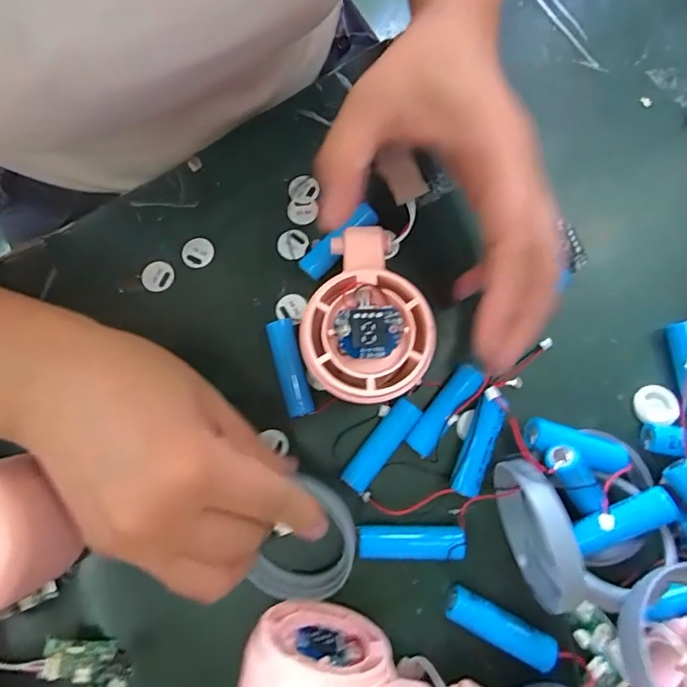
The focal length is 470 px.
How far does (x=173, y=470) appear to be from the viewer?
16.6 cm

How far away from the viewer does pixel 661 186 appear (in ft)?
0.859

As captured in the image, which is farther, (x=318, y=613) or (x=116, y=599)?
(x=116, y=599)

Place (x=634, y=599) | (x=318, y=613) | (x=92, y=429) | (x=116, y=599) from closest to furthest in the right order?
(x=92, y=429)
(x=634, y=599)
(x=318, y=613)
(x=116, y=599)

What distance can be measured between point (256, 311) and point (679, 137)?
261mm

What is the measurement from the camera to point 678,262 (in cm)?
26.0

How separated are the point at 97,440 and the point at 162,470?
1.01 inches

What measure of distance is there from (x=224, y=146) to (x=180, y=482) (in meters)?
0.189

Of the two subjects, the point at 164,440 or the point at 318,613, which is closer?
the point at 164,440

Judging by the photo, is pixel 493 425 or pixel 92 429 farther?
pixel 493 425

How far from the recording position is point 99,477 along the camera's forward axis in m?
0.166

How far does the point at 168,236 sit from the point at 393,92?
0.149 metres

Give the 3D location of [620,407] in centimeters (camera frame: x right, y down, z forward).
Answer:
(14.2, 3.1, 24.9)

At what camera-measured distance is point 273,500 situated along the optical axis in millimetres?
193

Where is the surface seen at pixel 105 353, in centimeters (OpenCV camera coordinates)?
(-9.2, 0.3, 18.6)

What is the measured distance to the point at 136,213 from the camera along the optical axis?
0.259m

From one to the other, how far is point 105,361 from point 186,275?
0.278ft

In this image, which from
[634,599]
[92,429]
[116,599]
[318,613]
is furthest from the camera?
[116,599]

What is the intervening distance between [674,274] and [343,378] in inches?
7.90

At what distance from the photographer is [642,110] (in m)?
0.260

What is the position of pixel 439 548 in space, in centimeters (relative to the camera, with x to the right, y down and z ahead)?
(4.4, 9.2, 23.1)

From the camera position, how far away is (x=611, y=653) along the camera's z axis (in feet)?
0.667

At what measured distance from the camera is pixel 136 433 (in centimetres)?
17.1
